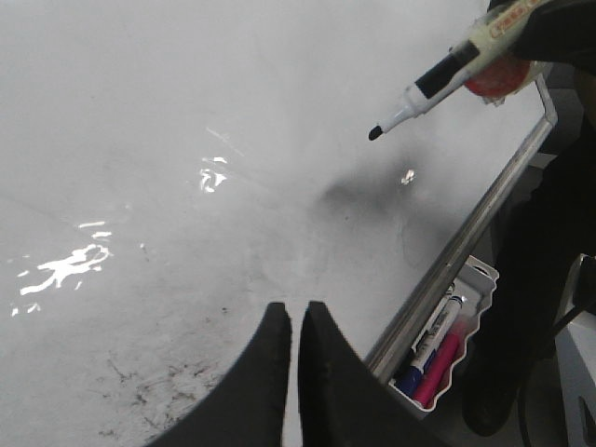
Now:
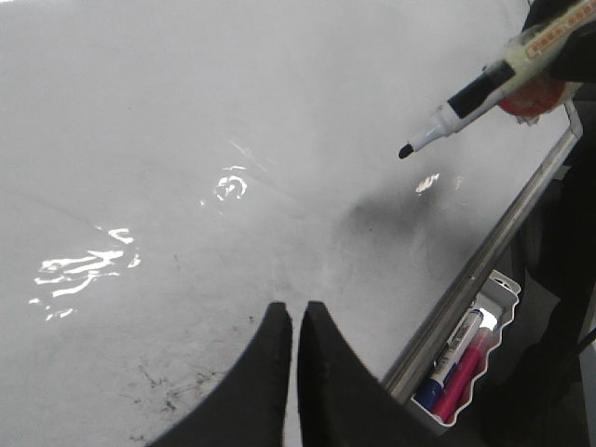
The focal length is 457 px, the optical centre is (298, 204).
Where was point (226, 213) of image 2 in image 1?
[197, 204]
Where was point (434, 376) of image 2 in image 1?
[414, 363]
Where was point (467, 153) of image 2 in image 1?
[442, 140]
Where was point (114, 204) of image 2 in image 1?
[77, 196]
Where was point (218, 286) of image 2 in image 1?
[189, 277]
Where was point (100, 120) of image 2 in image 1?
[61, 109]
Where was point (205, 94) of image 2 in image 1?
[172, 82]
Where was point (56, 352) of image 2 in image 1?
[19, 348]
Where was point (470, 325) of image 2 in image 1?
[449, 312]
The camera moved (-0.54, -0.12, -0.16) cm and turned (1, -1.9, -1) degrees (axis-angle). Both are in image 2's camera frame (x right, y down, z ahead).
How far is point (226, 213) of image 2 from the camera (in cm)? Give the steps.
In image 1: (197, 204)
Lens distortion: small
Without the rotation = (197, 204) rotated by (-1, 1.9, 1) degrees = (213, 210)
Disparity in x = 213 − 226 = -13 px
Pixels from centre = 213 − 298 = -85 px
Depth = (focal length × move right − pixels from centre × move ahead) / disparity = (457 × (-0.54) − (-85) × (-0.16)) / (-13) = (-246.78 − 13.6) / (-13) = -260.38 / (-13) = 20.0 cm
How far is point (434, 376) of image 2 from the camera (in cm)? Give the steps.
In image 1: (414, 363)
Lens distortion: small
Without the rotation = (414, 363) rotated by (-1, 1.9, 1) degrees = (428, 376)
Disparity in x = 428 − 434 = -6 px, too small to triangulate
Estimated depth ≈ 45.5 cm
